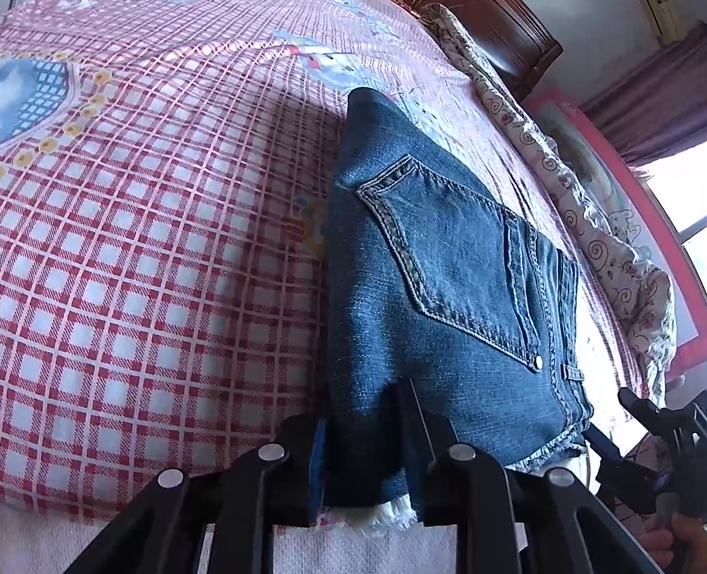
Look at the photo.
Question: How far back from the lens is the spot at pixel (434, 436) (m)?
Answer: Depth: 0.083 metres.

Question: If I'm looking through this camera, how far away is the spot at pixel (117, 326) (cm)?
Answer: Somewhere near 8.8 centimetres.

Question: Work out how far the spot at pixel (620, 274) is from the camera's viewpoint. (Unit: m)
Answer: The camera is 0.635 metres from the spot at pixel (620, 274).

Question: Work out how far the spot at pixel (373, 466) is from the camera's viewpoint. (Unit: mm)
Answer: 94 millimetres from the camera.

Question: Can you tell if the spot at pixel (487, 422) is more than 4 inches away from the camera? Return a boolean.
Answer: True

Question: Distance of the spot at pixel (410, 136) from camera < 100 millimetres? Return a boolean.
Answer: False

